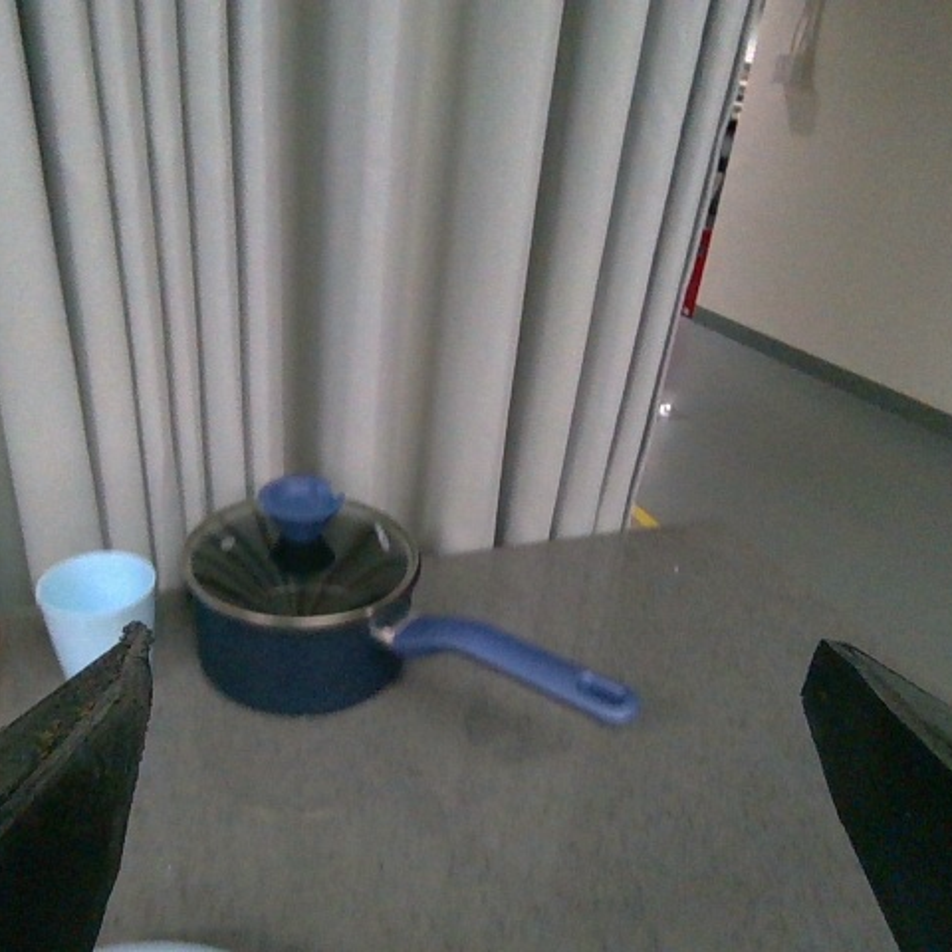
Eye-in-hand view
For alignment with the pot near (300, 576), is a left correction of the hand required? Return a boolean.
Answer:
true
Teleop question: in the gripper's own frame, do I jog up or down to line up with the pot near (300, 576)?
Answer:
It's down in the gripper's frame.
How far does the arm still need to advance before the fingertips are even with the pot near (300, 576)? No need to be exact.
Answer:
0.36 m from the fingertips.
